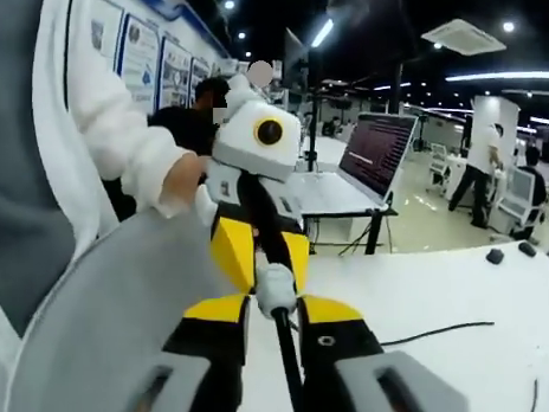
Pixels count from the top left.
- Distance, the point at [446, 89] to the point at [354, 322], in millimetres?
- Best guess: 6417 mm.
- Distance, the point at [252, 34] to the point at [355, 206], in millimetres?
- Best guess: 4762 mm.
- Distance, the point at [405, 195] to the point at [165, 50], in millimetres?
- Best guess: 4142 mm.
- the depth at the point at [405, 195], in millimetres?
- Its depth is about 3871 mm.
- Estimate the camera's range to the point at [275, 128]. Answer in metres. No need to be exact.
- Roughly 0.21 m.
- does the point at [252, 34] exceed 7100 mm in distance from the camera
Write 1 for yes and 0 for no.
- 0
